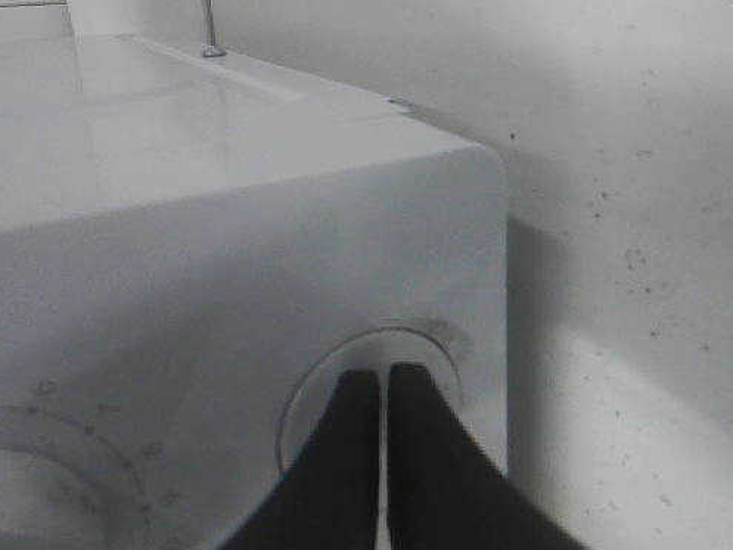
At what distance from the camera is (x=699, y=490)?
4.94 inches

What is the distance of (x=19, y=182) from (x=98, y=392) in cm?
3.5

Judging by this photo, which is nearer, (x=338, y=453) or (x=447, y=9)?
(x=338, y=453)

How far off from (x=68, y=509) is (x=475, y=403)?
71 millimetres

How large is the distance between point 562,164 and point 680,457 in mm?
55

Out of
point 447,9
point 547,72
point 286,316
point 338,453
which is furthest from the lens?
point 447,9

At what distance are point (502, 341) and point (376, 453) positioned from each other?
0.047 metres

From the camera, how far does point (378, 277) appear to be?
0.119 metres

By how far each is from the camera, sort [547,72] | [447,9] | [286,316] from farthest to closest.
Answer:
1. [447,9]
2. [547,72]
3. [286,316]

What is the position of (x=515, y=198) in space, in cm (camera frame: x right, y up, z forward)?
(3.1, 1.6, 15.2)

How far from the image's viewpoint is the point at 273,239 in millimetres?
109

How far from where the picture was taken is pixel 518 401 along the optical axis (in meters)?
0.166

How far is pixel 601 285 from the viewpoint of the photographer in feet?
0.444

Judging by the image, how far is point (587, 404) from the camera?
146 mm

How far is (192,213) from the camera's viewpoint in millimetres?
104

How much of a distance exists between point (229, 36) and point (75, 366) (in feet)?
0.744

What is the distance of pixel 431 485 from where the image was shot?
0.084 metres

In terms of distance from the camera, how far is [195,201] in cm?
10.5

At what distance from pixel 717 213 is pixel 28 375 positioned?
3.92 inches

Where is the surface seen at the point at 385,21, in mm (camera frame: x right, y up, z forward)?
(5, 65, 185)

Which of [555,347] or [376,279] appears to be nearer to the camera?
[376,279]

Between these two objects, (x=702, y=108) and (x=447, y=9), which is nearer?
(x=702, y=108)

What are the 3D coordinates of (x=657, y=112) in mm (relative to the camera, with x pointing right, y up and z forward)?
(46, 26, 116)
